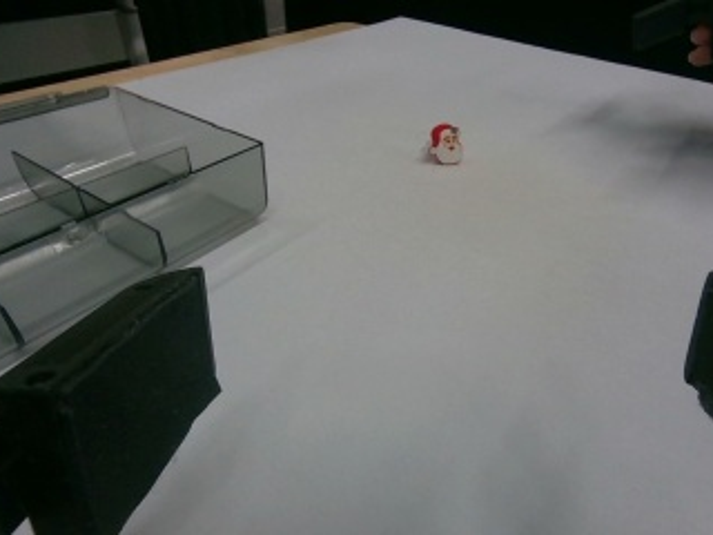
Is the Santa charm near (446, 146) nearer than 20 centimetres to the camera or not? Return JSON. -> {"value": false}
What's the depth to the point at (41, 32) (cm)? Return JSON. -> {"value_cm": 158.8}
How far does the point at (420, 310) lie from the point of view of this shot (cm)? Return JSON. -> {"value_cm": 21.2}
How far would I have to move to get from the Santa charm near (446, 146) to the point at (230, 190) in a straight line (cm)? Return JSON. -> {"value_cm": 15.1}
dist the point at (642, 161) to the point at (145, 382) (cm)? Return JSON. -> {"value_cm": 36.9}
